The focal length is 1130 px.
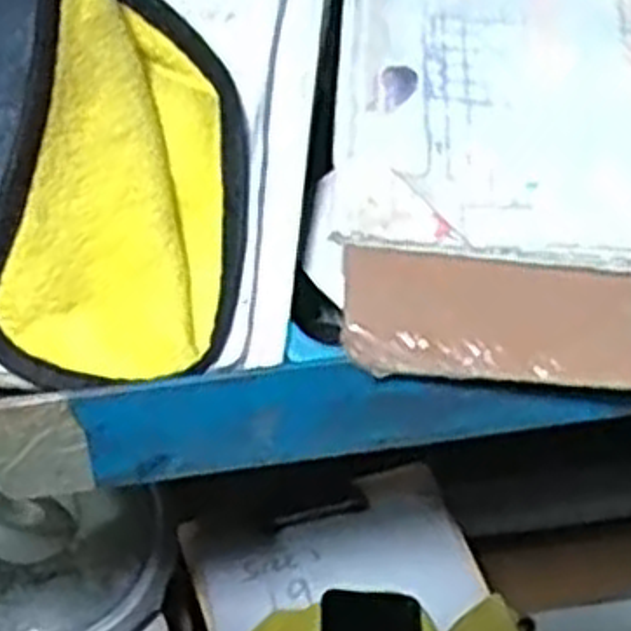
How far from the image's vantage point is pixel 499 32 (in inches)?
16.56

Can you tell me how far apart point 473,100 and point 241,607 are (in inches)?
24.27

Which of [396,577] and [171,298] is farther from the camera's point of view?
[396,577]

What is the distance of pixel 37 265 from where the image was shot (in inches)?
13.98

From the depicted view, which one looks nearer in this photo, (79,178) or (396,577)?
(79,178)

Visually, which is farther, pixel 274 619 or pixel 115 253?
pixel 274 619

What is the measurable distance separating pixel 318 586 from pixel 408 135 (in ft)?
2.06

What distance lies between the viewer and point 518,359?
15.05 inches

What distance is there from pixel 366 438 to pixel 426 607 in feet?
1.97

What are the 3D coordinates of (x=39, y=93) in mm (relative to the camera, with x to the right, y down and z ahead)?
(-82, -66, 334)

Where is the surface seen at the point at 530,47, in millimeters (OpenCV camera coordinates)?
(74, -93, 420)

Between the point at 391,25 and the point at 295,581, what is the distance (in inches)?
24.76

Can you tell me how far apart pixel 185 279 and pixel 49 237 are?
4.8 cm

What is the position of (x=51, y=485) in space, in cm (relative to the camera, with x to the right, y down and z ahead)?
(-9.0, 5.8, 37.7)

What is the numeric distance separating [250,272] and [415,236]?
57 mm

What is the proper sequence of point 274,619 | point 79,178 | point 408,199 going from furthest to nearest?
point 274,619
point 408,199
point 79,178

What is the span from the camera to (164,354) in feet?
1.22

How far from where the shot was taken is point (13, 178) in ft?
1.10

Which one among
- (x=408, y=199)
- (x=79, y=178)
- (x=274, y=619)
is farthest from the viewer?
(x=274, y=619)

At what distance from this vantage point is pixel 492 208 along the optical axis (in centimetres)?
39.4

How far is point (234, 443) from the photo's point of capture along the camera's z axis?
385 mm

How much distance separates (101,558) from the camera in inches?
33.46

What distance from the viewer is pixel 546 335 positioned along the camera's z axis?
1.267ft
